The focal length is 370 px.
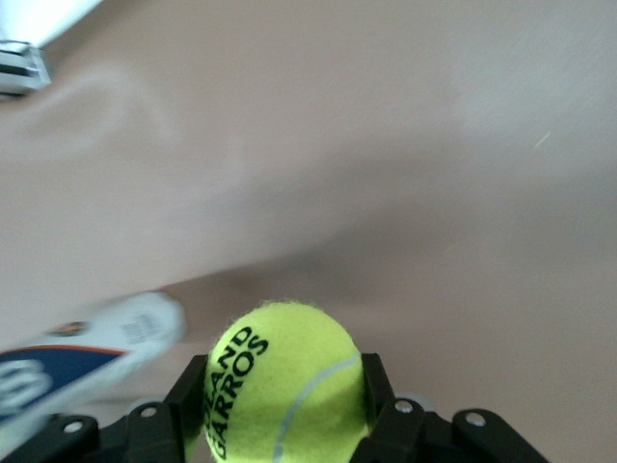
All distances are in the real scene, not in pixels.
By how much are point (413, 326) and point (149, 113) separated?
0.342m

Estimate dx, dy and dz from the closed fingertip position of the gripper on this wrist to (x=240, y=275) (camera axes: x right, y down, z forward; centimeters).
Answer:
(-6.5, -1.4, 23.6)

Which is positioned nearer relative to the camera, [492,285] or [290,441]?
[290,441]

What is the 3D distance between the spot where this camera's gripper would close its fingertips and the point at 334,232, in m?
0.202

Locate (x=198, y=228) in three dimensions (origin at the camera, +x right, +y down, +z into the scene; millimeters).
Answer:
(-122, -5, 403)

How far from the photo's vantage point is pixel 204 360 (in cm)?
14.6

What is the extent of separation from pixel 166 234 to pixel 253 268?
111mm

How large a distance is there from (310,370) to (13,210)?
54.9cm

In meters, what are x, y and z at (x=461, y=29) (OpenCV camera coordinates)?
(0.114, -0.154, 0.280)

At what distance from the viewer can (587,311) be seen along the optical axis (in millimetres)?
298

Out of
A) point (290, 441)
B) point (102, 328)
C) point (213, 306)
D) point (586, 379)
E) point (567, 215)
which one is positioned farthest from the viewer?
point (213, 306)

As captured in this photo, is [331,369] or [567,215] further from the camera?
[567,215]

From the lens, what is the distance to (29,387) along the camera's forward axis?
28.4 cm

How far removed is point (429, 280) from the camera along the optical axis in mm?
335

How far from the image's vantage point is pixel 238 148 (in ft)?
1.198

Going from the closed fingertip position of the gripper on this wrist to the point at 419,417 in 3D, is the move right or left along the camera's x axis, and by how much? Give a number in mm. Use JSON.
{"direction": "right", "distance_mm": 42}

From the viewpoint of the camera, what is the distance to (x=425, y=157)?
311 mm

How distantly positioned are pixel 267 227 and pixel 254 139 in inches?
3.40

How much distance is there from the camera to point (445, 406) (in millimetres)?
359

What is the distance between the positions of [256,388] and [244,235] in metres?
0.276

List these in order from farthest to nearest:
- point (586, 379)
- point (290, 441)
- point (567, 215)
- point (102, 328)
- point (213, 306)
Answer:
point (213, 306)
point (102, 328)
point (586, 379)
point (567, 215)
point (290, 441)

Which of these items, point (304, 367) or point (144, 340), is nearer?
point (304, 367)

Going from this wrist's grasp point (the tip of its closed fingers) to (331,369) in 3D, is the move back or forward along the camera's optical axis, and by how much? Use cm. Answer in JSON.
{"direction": "back", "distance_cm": 4.1}

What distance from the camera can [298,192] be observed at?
1.168ft

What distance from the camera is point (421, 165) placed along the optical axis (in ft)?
1.028

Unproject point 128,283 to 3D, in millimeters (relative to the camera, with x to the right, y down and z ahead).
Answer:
(-224, 62, 456)

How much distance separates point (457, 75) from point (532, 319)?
0.692 ft
